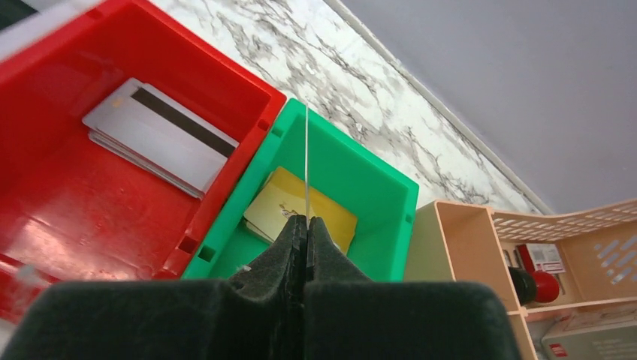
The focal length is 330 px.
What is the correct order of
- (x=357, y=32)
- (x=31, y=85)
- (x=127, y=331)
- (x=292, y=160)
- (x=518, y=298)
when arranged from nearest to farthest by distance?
(x=127, y=331) < (x=31, y=85) < (x=292, y=160) < (x=518, y=298) < (x=357, y=32)

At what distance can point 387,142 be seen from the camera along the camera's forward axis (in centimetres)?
38.2

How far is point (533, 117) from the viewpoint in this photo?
44.5 cm

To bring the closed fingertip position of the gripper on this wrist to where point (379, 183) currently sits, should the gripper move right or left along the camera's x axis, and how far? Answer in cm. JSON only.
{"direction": "right", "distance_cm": 5.1}

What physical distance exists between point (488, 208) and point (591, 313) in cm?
18.5

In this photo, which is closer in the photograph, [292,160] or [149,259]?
[149,259]

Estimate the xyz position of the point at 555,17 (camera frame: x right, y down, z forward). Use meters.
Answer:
(0.267, -0.187, 0.366)

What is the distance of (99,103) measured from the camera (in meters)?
0.227

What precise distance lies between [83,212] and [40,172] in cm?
3.6

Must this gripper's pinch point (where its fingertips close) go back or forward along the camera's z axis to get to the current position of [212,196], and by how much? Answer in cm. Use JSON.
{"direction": "forward", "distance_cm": 2.1}

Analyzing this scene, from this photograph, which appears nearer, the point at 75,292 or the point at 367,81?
the point at 75,292

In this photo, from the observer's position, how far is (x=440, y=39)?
440 mm

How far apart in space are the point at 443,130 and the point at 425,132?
4.2 cm

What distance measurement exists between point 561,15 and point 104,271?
0.498 meters

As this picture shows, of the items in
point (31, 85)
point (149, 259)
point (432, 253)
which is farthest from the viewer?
point (432, 253)

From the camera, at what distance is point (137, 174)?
229mm

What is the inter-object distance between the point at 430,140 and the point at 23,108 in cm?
39.4

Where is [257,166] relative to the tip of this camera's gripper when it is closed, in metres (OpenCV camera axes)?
(-0.031, -0.028, 0.040)

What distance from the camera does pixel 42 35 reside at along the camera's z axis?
163 mm

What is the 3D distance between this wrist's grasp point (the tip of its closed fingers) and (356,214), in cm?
14.3

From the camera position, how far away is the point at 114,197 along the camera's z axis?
0.216 meters

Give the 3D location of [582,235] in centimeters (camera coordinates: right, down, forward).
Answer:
(33.8, 7.0, 41.6)

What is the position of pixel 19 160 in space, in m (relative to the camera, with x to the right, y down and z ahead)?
(-0.174, -0.013, 0.187)

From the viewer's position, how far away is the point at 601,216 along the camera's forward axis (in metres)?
0.335

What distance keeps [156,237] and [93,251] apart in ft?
0.117

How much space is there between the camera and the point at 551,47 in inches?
15.15
